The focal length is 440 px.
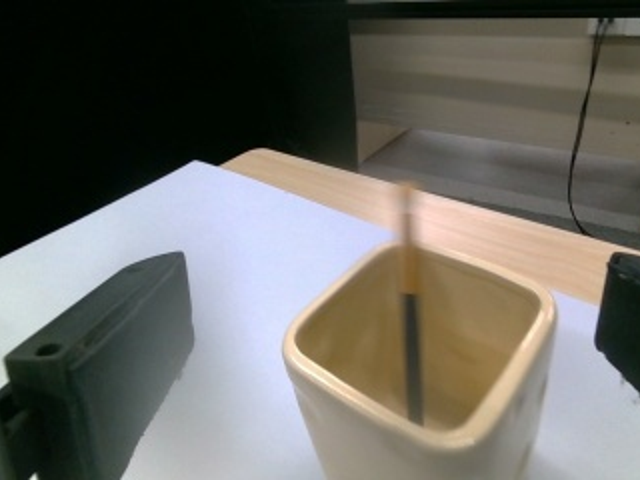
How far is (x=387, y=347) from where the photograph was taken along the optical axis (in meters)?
0.22

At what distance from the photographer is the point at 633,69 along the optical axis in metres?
1.06

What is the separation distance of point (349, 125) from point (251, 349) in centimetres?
115.3

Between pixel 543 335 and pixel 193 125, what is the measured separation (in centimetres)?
126.5

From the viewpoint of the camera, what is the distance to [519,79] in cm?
126.1

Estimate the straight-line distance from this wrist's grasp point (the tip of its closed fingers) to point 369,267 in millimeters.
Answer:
79

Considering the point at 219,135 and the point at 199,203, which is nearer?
the point at 199,203

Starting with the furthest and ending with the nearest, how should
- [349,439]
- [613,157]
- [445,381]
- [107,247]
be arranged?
1. [613,157]
2. [107,247]
3. [445,381]
4. [349,439]

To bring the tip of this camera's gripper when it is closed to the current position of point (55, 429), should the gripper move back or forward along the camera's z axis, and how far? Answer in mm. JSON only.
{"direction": "back", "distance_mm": 50}

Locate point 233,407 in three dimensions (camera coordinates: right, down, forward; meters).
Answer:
(-0.053, 0.104, 0.275)

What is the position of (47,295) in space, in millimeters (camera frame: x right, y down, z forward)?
(-245, 50, 411)

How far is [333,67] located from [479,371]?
47.24 inches

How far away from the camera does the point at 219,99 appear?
1.33m

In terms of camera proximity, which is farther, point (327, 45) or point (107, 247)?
point (327, 45)

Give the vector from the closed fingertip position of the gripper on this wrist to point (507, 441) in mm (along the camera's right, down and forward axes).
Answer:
(43, 60, 26)

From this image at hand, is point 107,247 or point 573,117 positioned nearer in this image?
point 107,247

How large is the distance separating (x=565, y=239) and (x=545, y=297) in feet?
0.84

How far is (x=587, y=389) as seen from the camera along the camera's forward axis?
0.24m

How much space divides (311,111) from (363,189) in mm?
958

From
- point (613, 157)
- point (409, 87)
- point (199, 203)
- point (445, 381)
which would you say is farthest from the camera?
point (409, 87)

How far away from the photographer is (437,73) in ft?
4.73

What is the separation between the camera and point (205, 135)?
131.9 cm

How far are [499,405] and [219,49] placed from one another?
1362mm

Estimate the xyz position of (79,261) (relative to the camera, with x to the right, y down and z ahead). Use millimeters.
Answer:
(-238, 21, 450)

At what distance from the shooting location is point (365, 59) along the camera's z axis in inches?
63.20

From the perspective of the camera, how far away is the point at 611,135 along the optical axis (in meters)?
1.18

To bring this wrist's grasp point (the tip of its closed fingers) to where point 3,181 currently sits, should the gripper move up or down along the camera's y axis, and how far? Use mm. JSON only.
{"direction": "up", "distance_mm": 127}
